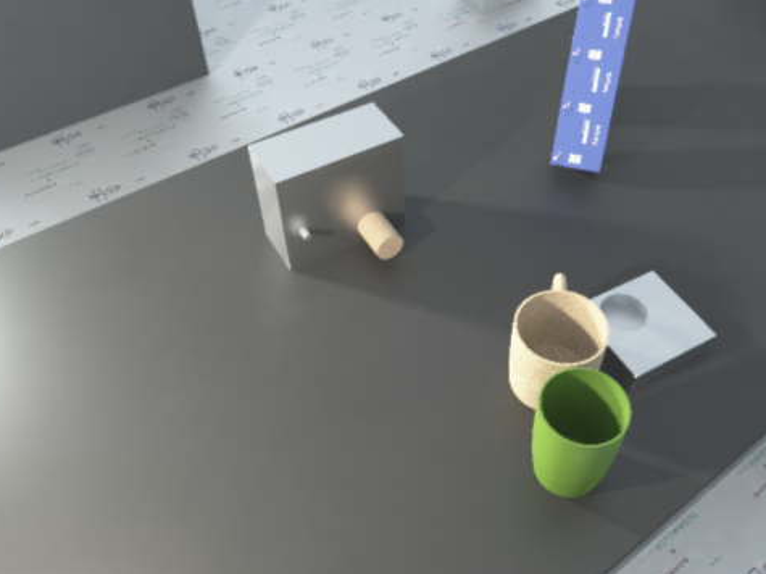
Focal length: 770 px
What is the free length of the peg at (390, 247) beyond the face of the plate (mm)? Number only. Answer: 41
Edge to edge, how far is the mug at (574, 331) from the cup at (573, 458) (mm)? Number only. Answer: 14
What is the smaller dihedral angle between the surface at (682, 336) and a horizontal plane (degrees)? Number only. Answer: 0
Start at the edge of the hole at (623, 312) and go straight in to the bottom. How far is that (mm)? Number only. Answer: 16
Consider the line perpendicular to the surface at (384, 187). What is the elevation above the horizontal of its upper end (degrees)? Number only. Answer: 0
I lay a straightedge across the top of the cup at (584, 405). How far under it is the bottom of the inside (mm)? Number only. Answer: 91
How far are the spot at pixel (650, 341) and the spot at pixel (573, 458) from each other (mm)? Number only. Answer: 184
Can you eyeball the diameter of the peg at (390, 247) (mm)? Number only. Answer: 30
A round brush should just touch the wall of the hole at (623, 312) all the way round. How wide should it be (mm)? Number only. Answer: 46
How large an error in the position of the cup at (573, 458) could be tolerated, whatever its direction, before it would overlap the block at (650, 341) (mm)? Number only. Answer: 69
